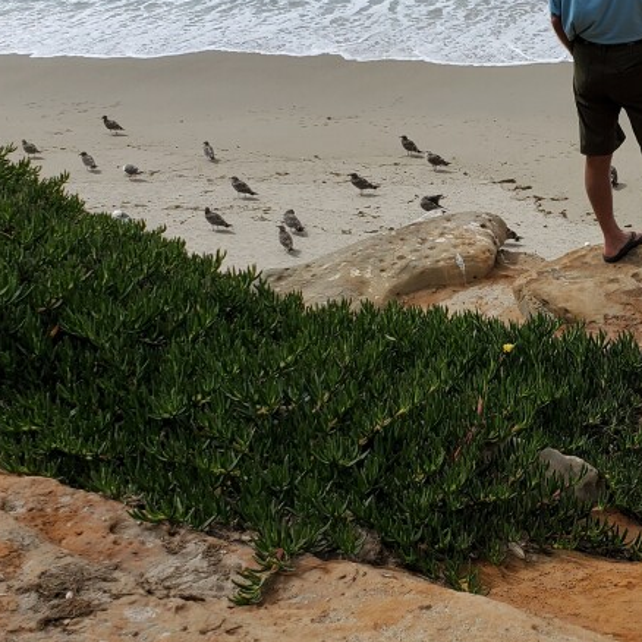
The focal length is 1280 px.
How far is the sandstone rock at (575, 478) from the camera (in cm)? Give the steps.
Endpoints: (541, 450), (599, 503)
Physical size ~ 27.4 cm
Apparent size = sqrt((599 - 541)**2 + (503 - 450)**2) = 79 px
Distance from the camera = focal length * physical size / apparent size = 1280 * 27.4 / 79 = 443.9 cm
